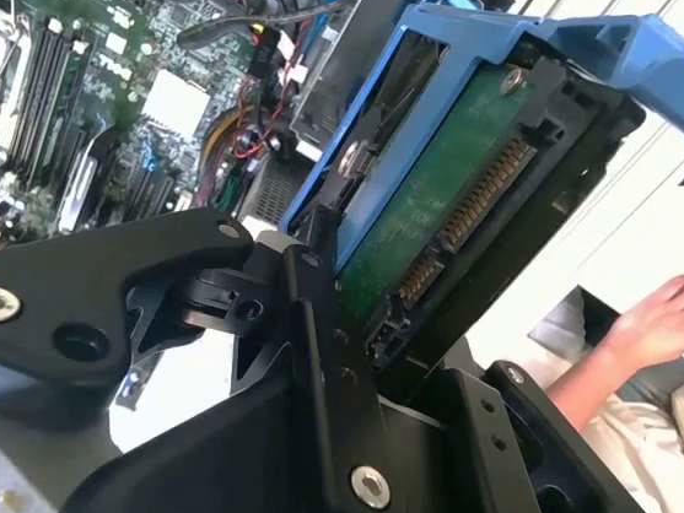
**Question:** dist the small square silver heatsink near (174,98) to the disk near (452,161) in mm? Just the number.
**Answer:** 364

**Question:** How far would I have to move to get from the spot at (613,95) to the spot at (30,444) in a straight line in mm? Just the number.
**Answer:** 101

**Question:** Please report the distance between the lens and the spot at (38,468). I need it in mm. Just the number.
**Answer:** 60

